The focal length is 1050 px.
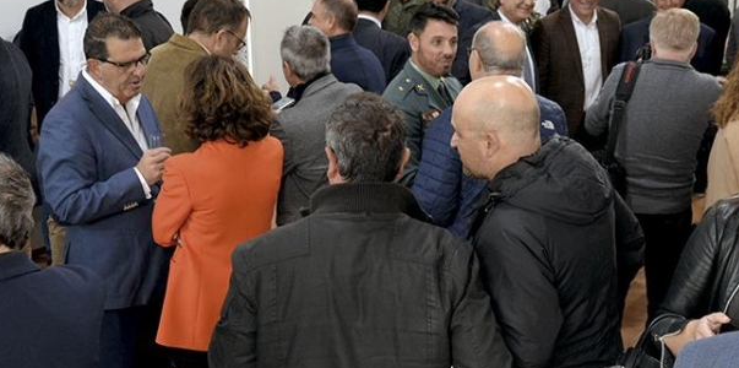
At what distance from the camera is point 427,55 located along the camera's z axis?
155 inches

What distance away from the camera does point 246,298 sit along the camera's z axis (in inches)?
90.4

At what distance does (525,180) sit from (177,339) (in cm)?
140

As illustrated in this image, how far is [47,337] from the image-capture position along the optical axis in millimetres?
1991

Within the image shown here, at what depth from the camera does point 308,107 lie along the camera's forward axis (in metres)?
3.56

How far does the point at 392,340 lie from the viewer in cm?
225

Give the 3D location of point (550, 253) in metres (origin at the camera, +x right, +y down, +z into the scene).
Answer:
(0.41, 0.16, 2.34)

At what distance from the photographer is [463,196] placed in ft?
10.8

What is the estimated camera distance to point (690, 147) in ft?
13.3

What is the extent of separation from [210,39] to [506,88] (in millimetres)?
1802

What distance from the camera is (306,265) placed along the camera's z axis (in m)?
2.24

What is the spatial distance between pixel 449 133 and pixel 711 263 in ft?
3.56

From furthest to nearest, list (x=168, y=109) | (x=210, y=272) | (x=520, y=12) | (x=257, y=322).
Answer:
(x=520, y=12), (x=168, y=109), (x=210, y=272), (x=257, y=322)

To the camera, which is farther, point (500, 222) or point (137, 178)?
point (137, 178)

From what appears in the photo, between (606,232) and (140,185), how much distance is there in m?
1.53

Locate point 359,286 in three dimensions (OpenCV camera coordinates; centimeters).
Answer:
(-2, 22, 223)

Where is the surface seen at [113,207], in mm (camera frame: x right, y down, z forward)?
(-783, 76, 3310)

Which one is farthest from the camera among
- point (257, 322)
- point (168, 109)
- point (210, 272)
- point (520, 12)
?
point (520, 12)

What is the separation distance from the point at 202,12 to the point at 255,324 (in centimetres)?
190

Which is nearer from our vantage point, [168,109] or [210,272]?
[210,272]

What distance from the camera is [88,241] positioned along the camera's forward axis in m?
3.42

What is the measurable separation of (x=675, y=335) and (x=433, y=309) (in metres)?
0.53

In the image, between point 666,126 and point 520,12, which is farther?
point 520,12
